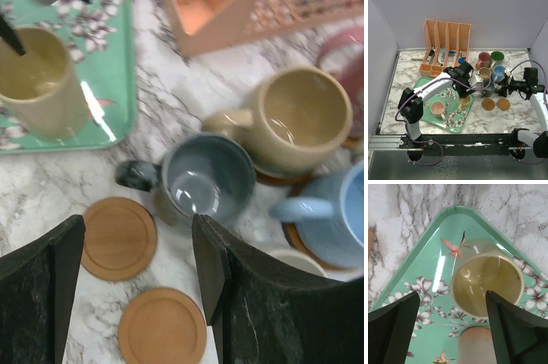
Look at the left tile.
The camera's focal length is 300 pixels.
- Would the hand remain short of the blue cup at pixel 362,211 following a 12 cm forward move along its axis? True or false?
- false
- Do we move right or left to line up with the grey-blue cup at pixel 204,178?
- Should be right.
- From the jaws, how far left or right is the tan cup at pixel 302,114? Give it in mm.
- For the tan cup at pixel 302,114: 172 mm right.
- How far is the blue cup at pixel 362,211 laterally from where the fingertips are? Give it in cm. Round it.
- 24 cm right to line up with the blue cup at pixel 362,211.
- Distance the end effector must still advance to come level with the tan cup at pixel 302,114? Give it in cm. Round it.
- That'd be 18 cm.
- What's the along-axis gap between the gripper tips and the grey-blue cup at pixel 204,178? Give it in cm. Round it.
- It's 13 cm.
